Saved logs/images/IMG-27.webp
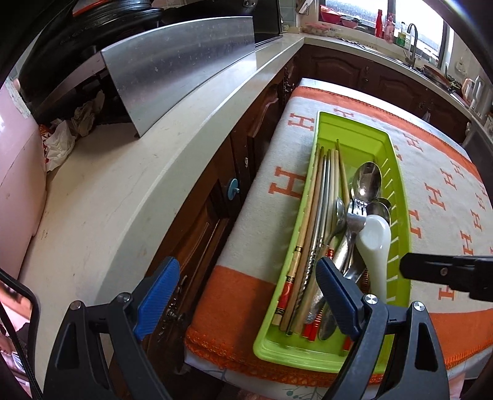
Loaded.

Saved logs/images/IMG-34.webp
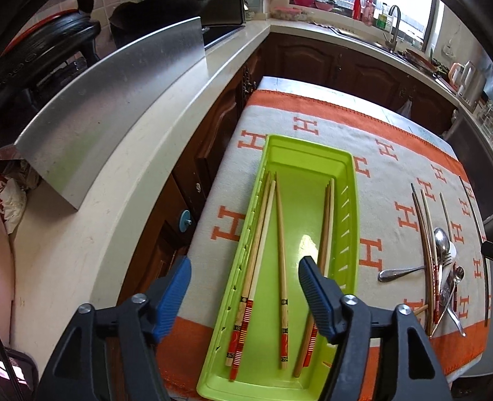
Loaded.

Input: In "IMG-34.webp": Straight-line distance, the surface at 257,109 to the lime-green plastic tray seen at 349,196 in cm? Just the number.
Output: 24.2
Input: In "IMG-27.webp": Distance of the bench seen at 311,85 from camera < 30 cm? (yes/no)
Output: No
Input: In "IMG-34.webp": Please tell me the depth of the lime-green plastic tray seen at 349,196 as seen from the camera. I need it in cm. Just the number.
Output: 21.6
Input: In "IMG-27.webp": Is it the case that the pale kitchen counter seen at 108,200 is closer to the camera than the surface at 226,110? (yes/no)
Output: Yes
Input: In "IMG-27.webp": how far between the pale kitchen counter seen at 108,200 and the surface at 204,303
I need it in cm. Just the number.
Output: 12.0
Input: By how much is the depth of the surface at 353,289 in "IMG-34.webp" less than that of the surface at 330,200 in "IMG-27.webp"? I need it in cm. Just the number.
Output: 4.8
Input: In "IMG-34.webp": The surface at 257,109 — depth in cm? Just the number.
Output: 35.6
